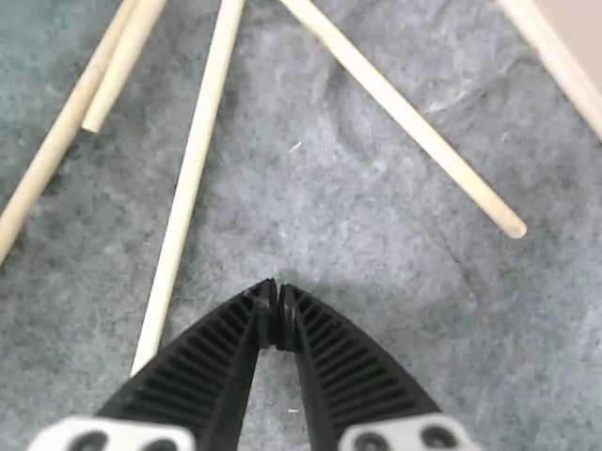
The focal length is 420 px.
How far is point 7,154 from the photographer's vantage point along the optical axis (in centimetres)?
12.0

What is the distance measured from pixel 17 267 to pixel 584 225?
0.173 metres

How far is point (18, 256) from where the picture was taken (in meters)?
0.123

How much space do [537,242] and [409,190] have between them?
0.148 ft

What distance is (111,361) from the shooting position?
12.8 centimetres

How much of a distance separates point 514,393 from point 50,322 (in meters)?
0.146

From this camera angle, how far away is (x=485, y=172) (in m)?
0.131

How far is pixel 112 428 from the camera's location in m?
0.071

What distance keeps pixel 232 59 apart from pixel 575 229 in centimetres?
11.8

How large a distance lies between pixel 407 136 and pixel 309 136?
2.9cm

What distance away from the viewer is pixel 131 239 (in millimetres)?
125

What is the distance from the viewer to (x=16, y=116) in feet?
0.391

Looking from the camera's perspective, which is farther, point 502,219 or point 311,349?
point 502,219

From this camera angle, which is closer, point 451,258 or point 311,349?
point 311,349

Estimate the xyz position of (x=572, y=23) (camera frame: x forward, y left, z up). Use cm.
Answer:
(11.6, -7.2, 5.5)

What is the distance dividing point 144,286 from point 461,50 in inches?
4.61

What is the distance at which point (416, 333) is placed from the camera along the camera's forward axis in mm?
134

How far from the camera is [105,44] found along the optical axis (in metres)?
0.117

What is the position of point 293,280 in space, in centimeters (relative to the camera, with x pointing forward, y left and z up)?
(13.0, 0.5, -1.7)

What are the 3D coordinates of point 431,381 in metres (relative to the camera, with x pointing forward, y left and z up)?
(0.136, -0.039, -0.050)
